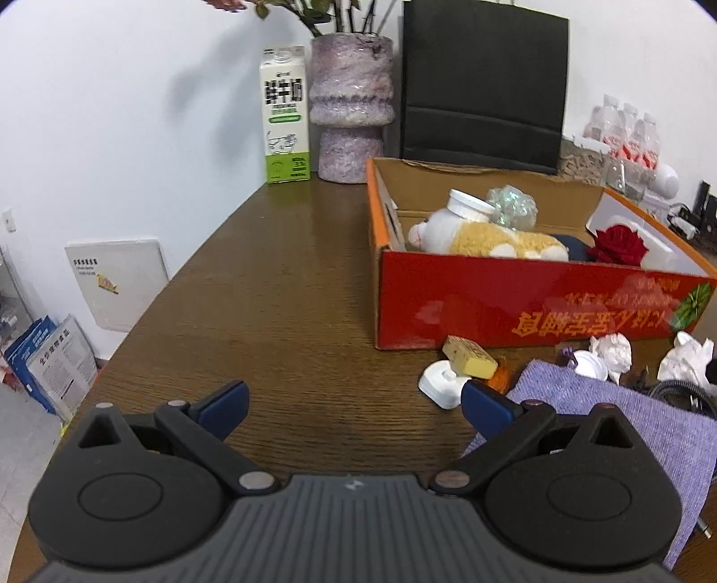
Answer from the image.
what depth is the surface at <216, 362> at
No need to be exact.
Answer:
20 centimetres.
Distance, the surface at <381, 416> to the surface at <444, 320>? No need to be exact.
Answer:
7 centimetres.
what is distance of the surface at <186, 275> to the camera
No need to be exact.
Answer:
29 centimetres.
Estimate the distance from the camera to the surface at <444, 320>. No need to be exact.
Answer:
20 centimetres.
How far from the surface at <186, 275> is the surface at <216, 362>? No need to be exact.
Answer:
13 centimetres.
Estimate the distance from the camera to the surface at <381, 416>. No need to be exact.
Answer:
17 centimetres.
